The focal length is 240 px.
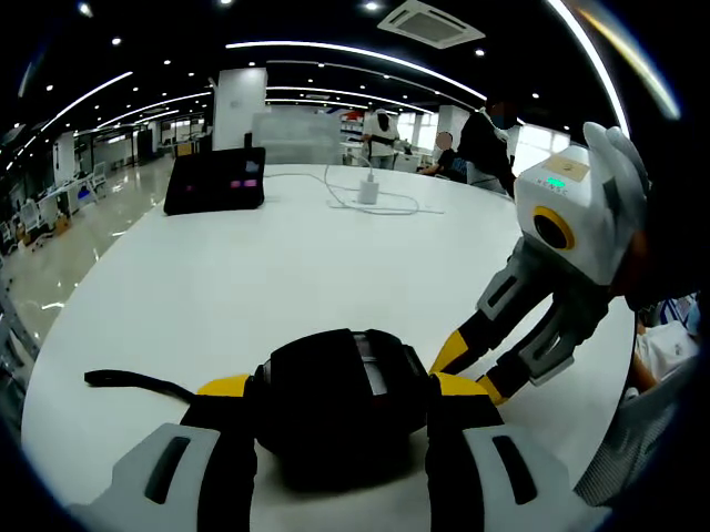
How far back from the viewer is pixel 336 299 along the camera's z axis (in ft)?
0.803

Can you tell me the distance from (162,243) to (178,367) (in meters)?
0.258

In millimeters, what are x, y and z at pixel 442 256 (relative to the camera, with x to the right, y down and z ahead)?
(151, -20, 360)

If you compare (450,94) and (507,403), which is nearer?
(507,403)

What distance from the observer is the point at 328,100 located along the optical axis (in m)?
5.008

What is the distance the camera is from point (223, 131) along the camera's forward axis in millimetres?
3336

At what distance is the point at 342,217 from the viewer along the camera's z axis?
44.7 cm

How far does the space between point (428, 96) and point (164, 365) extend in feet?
22.934

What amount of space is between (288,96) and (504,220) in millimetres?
6403

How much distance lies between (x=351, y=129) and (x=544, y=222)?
19.395ft

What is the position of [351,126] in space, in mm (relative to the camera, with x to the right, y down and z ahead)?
(44, -3455, 4947)

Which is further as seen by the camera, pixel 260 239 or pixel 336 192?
pixel 336 192

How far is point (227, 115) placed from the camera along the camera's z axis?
10.521ft

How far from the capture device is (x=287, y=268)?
0.281 meters

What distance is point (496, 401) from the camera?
0.108m

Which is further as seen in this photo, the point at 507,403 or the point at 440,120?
the point at 440,120

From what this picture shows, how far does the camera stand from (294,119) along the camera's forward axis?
0.969 metres

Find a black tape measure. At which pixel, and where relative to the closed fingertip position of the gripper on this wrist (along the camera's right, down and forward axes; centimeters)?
[338,405], offset (-0.8, -0.4, -3.3)
